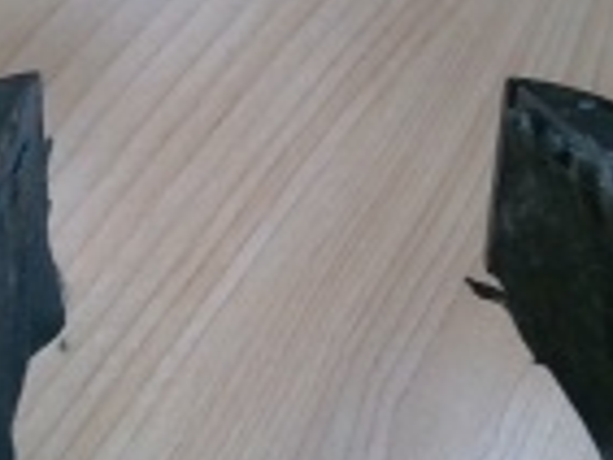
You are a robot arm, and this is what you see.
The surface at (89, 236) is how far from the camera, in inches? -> About 7.2 inches from the camera.
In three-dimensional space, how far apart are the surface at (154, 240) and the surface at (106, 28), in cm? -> About 5.0 centimetres, straight-line.
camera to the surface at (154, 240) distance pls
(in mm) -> Somewhere near 189 millimetres.
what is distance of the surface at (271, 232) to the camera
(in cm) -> Close to 20.2 centimetres.
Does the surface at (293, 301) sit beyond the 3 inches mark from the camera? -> Yes.
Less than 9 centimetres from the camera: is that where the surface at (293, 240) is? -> No.
